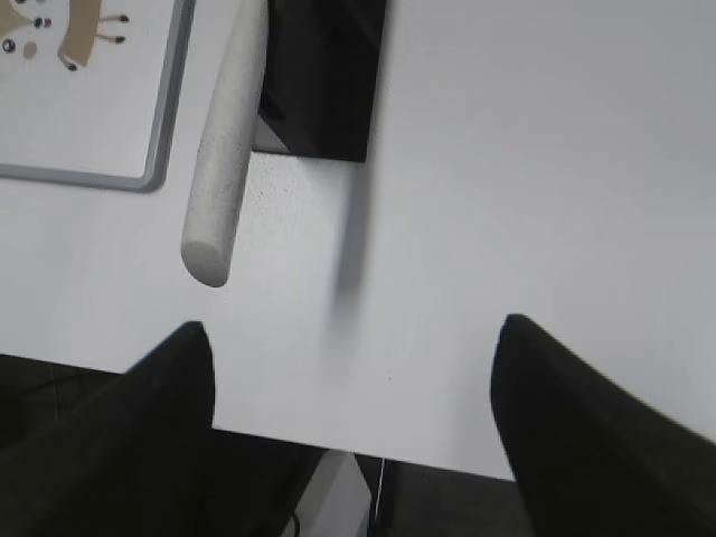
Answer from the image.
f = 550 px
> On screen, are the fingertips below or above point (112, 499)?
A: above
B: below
A
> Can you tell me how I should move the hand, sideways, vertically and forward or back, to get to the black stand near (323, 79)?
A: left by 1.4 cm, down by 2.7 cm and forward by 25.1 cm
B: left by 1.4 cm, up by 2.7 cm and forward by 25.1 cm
B
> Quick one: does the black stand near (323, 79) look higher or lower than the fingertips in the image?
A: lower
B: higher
B
